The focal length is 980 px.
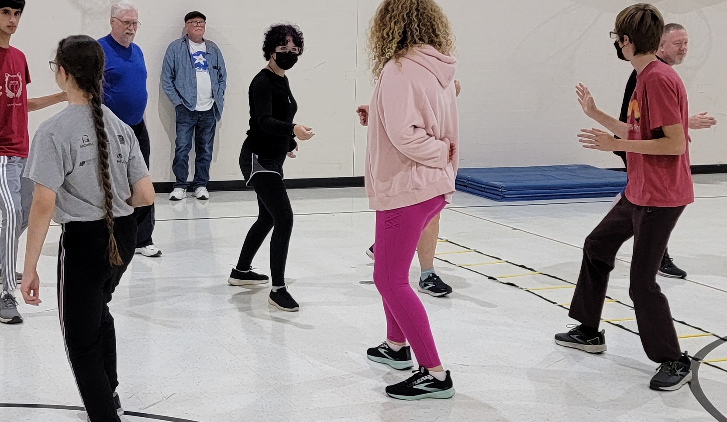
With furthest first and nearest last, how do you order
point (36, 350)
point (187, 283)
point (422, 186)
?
1. point (187, 283)
2. point (36, 350)
3. point (422, 186)

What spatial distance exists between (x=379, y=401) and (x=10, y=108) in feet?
9.34

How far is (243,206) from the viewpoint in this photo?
9601 millimetres

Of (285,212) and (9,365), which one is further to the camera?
(285,212)

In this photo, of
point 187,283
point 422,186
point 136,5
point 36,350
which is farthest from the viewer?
point 136,5

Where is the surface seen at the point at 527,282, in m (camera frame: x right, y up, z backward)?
(1.12, -0.49, -6.59)

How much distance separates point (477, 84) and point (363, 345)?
6.86m

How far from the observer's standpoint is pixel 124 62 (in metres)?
6.73

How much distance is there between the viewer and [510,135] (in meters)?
11.8

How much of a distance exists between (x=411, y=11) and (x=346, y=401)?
5.61ft

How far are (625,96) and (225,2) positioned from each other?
510 cm

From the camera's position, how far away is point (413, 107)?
3.99 m

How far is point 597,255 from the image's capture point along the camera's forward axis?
15.9 feet

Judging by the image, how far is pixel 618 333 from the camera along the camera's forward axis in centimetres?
541

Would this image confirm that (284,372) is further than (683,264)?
No

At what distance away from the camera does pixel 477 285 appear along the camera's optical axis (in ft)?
21.3

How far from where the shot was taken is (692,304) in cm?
602

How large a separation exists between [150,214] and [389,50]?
12.8 feet

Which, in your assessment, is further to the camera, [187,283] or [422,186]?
[187,283]

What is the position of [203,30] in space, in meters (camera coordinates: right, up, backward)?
(-1.60, 1.81, -10.03)

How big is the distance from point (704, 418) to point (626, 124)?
148cm

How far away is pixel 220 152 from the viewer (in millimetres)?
10582

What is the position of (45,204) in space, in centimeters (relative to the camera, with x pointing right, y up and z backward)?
(-104, 2, -329)
